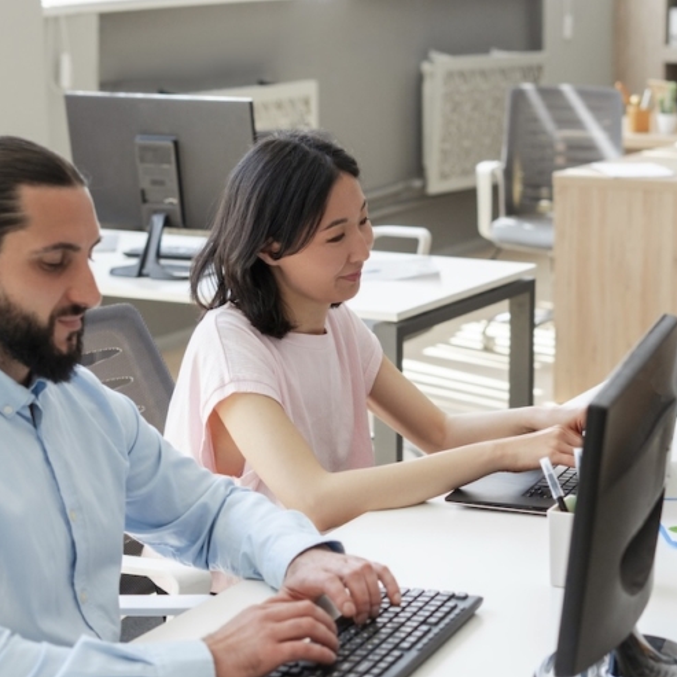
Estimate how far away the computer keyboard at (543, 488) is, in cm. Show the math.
Edge pixels: (522, 495), (578, 482)
True size across the line of sight: about 7.5 cm
Size in pixels = sqrt((578 - 522)^2 + (495 - 482)^2) = 57 px
Focal length: about 1540 px
Distance from the camera = focal length * true size / size in pixels = 1540 * 7.5 / 57 = 202.6 cm
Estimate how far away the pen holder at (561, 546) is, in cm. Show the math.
Edge pixels: (562, 510), (551, 585)
True size across the line of sight: about 7.9 cm
Size in pixels = sqrt((562 - 551)^2 + (585 - 510)^2) = 76 px
Distance from the camera = focal length * true size / size in pixels = 1540 * 7.9 / 76 = 160.1 cm
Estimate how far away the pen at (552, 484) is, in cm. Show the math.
Edge pixels: (542, 457), (566, 511)
True size across the line of sight: about 6.6 cm
Size in pixels = sqrt((566 - 542)^2 + (511 - 457)^2) = 59 px
Distance from the camera = focal length * true size / size in pixels = 1540 * 6.6 / 59 = 172.3 cm
